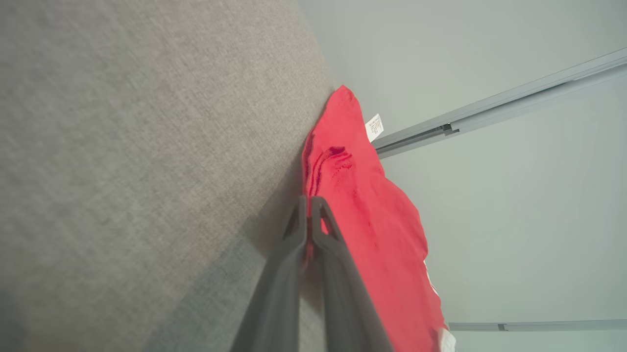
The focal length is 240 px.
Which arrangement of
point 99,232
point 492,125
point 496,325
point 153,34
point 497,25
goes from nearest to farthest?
point 99,232, point 153,34, point 497,25, point 492,125, point 496,325

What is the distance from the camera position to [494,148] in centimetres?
63.3

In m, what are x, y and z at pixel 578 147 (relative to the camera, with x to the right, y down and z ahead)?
(0.669, -0.103, 0.575)

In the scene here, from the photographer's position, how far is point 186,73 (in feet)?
0.345

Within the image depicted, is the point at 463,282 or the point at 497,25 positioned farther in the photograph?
the point at 463,282

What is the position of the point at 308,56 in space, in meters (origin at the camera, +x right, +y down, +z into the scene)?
(-0.006, -0.131, 0.236)

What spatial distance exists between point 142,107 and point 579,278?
4.166ft

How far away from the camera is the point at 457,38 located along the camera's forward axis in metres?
0.502

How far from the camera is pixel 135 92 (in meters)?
0.085

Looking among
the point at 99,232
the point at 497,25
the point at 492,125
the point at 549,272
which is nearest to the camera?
the point at 99,232

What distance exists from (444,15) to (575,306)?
1.165 metres

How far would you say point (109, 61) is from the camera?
8.0 centimetres

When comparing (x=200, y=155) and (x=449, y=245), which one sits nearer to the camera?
(x=200, y=155)

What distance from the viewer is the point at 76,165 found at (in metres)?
0.067

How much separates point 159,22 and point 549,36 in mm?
689

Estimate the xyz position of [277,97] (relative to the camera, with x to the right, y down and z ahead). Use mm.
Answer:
(-25, -61, 161)

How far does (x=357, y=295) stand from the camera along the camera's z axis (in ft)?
0.206

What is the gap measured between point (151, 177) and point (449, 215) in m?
0.875

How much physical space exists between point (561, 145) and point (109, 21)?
0.868 metres

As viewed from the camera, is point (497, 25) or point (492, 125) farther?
point (492, 125)

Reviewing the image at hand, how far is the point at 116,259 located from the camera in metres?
0.070

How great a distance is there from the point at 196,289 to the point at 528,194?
89.2 cm

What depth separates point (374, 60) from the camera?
56.9 centimetres
